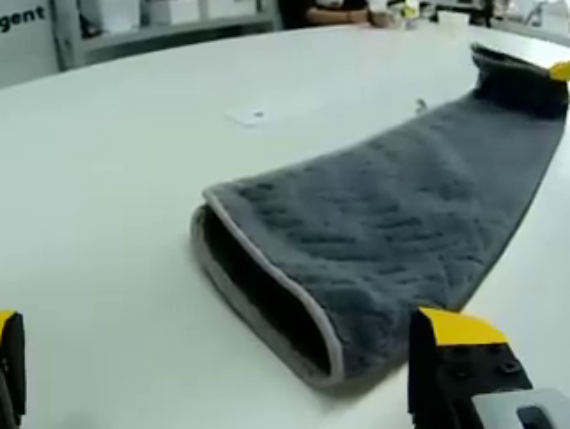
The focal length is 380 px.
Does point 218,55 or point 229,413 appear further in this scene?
point 218,55

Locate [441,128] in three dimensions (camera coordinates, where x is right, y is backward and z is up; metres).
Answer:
(0.171, -0.372, 0.084)

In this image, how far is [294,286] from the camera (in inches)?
6.71

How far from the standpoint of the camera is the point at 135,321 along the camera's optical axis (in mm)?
184

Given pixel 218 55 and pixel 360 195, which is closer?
pixel 360 195

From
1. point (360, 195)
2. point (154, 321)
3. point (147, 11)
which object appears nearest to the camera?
point (154, 321)

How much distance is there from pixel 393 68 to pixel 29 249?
0.694 m

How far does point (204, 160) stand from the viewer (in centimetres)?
34.7

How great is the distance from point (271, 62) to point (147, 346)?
668 millimetres

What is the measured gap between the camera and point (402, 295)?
18.2 centimetres

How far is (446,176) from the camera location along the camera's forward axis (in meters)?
0.290

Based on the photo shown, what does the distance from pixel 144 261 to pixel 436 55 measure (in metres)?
0.889

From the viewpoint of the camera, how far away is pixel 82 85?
0.625 meters

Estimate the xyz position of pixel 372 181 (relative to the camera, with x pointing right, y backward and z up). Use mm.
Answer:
(66, -275, 23)

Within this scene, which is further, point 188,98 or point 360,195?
point 188,98

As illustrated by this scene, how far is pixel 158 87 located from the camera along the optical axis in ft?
1.904

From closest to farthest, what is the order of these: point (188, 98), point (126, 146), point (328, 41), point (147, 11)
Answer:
point (126, 146)
point (188, 98)
point (328, 41)
point (147, 11)

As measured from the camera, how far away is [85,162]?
1.115 feet

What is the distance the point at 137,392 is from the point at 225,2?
2.541m

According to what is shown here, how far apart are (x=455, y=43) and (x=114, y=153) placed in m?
1.140

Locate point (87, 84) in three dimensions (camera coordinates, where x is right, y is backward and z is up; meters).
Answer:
(-0.387, -0.635, 0.252)

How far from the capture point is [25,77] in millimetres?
1900

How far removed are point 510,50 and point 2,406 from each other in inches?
56.22
